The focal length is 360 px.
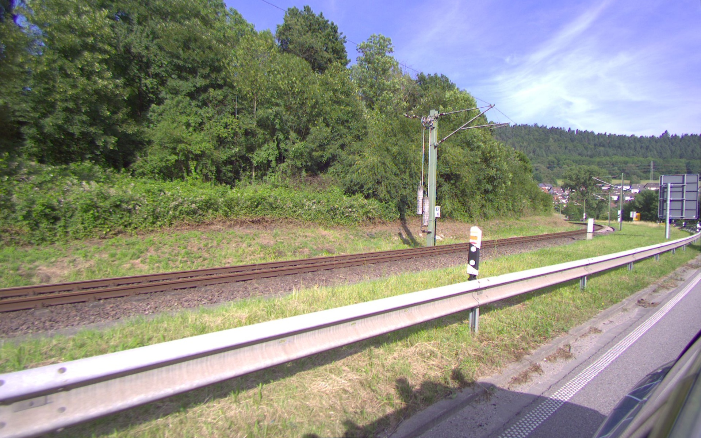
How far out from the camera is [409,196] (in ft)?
96.2

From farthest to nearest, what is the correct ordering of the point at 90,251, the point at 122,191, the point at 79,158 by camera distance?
the point at 79,158
the point at 122,191
the point at 90,251

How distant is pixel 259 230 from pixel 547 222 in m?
46.4

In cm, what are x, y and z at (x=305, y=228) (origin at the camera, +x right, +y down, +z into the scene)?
(-235, 76, 2085)

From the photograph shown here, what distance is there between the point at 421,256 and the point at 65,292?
33.5 ft

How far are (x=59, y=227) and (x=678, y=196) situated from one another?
38366 mm

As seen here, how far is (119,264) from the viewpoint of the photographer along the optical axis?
12033 millimetres

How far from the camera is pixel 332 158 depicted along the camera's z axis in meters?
33.4

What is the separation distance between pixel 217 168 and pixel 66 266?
22.3 m

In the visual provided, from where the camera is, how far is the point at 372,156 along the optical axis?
30.8 metres

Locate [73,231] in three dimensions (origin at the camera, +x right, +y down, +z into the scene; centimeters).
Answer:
(-1012, 59, 1347)

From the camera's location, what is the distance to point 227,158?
106 feet

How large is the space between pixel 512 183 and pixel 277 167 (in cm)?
3343

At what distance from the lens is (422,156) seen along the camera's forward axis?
3303cm

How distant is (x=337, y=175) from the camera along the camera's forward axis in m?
31.3

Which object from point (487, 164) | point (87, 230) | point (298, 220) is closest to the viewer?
point (87, 230)

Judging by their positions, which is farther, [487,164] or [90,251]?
[487,164]

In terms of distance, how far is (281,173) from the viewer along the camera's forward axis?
32.7m

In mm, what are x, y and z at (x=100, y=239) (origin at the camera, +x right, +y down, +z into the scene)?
(-9228, 917, 13650)

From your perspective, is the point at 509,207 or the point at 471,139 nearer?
the point at 471,139

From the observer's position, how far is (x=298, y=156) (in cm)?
3008

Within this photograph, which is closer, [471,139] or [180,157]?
[180,157]

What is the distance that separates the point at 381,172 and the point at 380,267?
19.2m
